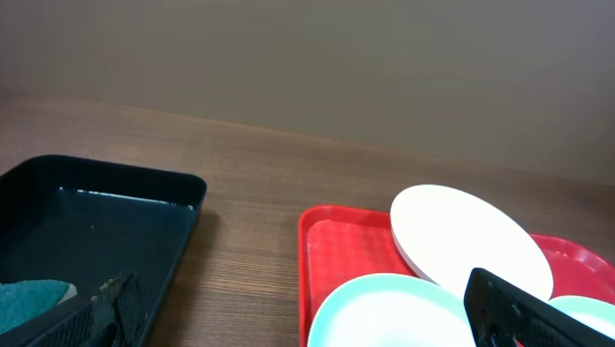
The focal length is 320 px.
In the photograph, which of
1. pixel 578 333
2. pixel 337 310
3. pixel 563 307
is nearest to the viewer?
pixel 578 333

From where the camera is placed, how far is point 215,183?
16.59 inches

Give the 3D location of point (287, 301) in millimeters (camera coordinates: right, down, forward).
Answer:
(-18, 115, 290)

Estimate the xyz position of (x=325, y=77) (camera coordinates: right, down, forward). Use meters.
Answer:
(0.032, -0.168, 0.567)

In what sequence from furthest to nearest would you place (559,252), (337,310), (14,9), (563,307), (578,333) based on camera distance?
(14,9) > (559,252) > (563,307) > (337,310) > (578,333)

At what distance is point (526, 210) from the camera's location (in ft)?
1.72

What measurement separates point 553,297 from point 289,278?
303mm

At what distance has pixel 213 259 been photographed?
12.41 inches

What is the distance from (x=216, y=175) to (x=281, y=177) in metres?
0.09

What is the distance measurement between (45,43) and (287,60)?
40.1cm

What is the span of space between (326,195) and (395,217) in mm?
106

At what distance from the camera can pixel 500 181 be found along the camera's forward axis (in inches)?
23.47

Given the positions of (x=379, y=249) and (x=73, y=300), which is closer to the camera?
(x=73, y=300)

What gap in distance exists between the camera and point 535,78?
1.887 ft

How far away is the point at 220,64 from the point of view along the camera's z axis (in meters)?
0.55

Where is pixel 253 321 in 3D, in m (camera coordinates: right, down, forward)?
(-0.045, 0.123, 0.268)

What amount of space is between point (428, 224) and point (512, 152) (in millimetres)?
376

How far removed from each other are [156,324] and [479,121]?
62.0 centimetres

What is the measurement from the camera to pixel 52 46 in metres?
0.53

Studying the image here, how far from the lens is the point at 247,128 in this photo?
0.58m

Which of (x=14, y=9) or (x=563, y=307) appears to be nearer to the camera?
(x=563, y=307)

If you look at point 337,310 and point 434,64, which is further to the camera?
point 434,64

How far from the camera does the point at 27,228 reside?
0.978 ft
